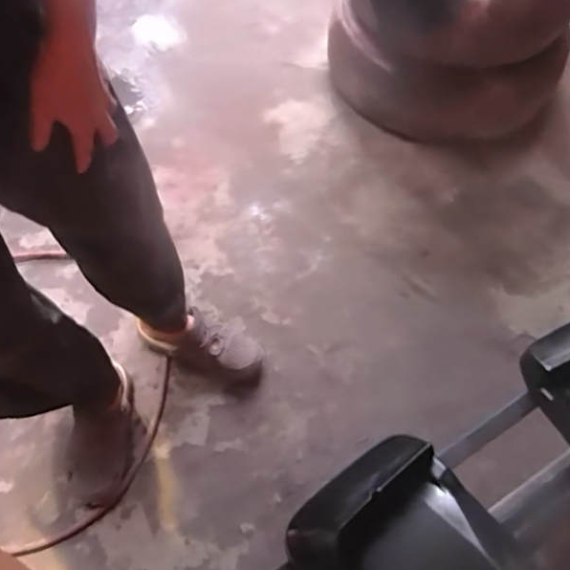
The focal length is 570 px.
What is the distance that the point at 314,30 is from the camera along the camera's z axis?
164.2 centimetres

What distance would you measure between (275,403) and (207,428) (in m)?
0.148

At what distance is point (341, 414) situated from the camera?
114.7 cm

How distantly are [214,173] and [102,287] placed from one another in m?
0.528

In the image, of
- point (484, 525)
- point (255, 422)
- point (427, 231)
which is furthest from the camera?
point (427, 231)

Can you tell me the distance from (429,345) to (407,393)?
117 millimetres

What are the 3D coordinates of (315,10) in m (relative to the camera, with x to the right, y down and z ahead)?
(0.087, -0.802, 1.701)

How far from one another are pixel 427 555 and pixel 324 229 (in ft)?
2.629

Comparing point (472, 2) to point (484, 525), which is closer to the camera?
point (484, 525)

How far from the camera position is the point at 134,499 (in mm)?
1044

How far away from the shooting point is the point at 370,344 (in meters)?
1.213

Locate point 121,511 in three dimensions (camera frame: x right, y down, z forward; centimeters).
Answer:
(-30.0, 41.7, 103.1)

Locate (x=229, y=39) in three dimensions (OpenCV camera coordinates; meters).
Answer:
(-0.161, -0.700, 1.655)

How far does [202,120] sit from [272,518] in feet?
3.222

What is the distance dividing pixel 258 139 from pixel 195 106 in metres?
0.199

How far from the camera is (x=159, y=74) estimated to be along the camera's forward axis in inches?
60.75

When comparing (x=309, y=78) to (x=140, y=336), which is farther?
(x=309, y=78)

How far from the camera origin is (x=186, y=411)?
45.01 inches

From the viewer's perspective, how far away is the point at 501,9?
1.251 m

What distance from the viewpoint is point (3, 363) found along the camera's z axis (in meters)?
0.786

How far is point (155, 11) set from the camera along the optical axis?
169.9 centimetres

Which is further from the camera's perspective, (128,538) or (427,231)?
(427,231)

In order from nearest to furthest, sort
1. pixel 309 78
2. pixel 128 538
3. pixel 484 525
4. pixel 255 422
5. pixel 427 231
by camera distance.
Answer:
pixel 484 525
pixel 128 538
pixel 255 422
pixel 427 231
pixel 309 78
